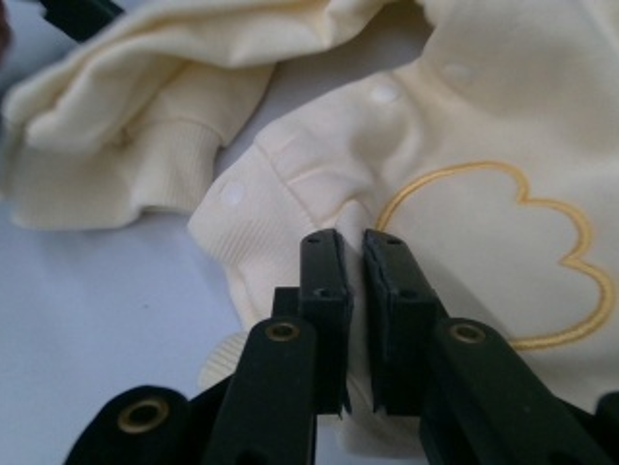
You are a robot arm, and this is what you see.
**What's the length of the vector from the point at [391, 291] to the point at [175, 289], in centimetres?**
10.0 cm.

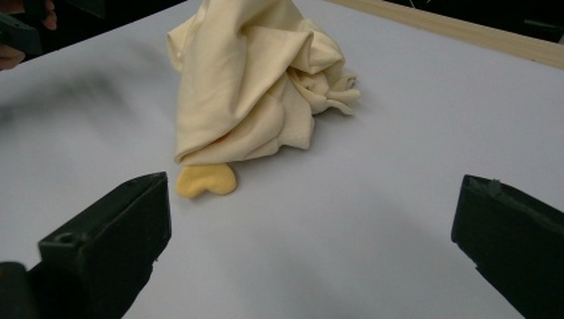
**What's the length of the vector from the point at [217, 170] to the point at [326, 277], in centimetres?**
11.4 cm.

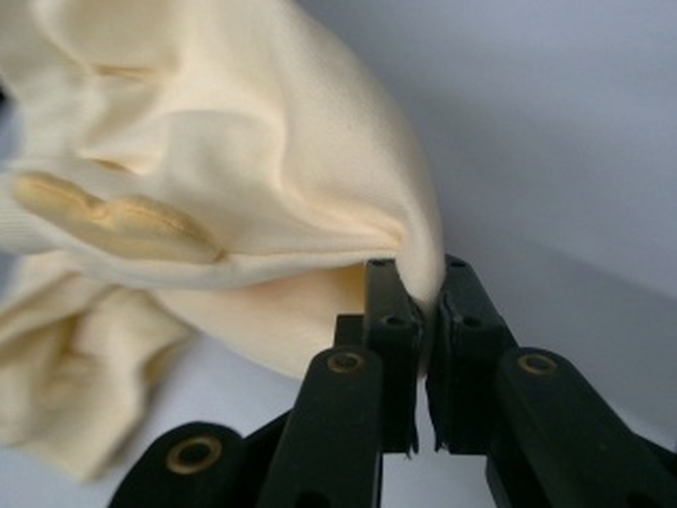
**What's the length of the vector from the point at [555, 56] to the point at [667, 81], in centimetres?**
3.6 cm.

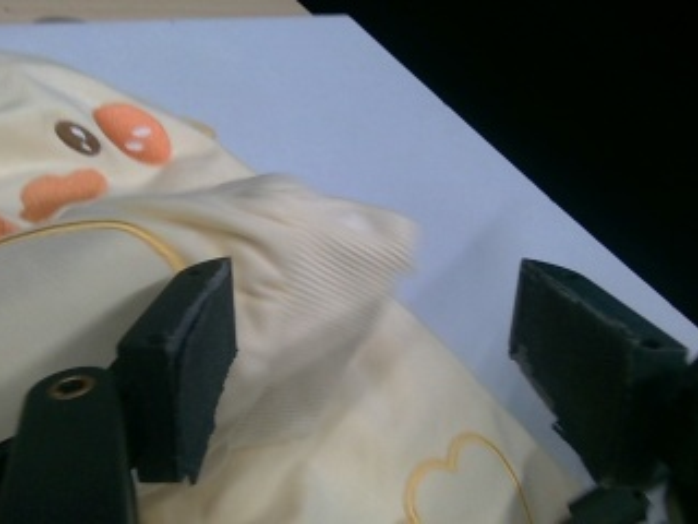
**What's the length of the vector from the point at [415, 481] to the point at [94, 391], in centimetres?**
14.6 cm.

